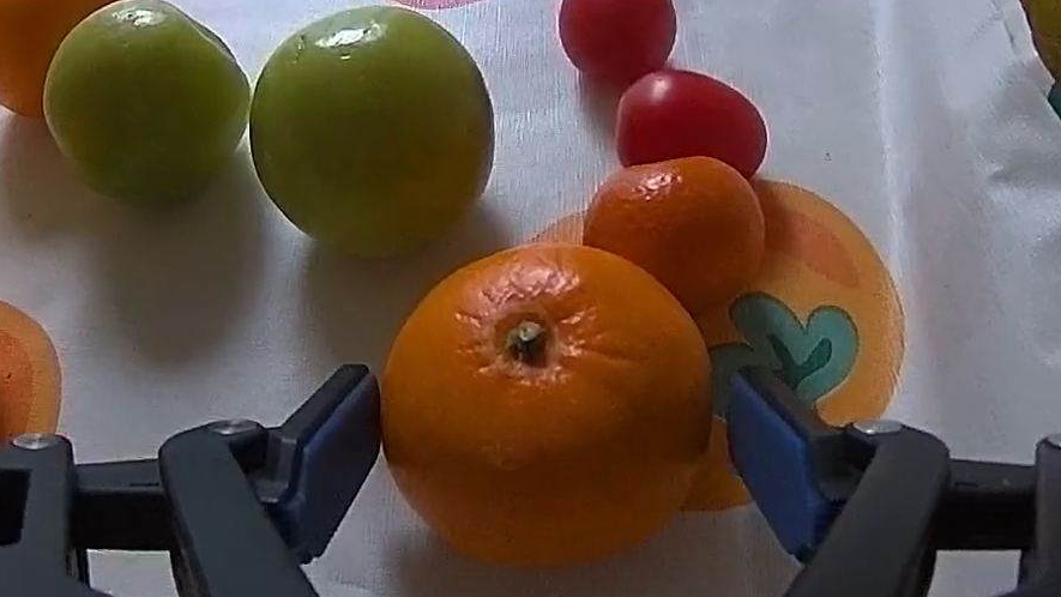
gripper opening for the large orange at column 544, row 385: 4.7 cm
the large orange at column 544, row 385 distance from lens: 11.8 cm
